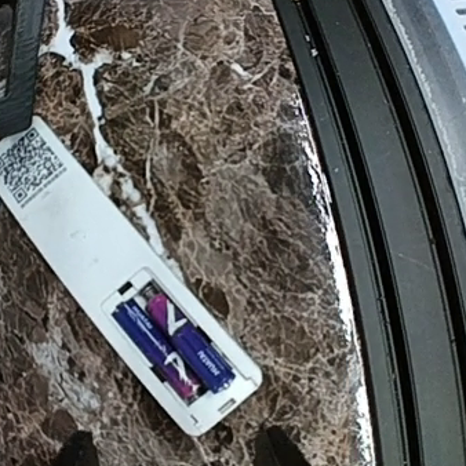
Is the QR label @ [29, 166]'s width under 10 mm? Return a boolean. false
depth from camera for the purple battery @ [133, 320] 171 mm
What's the distance to the QR label @ [29, 166] from the camera position? 194 mm
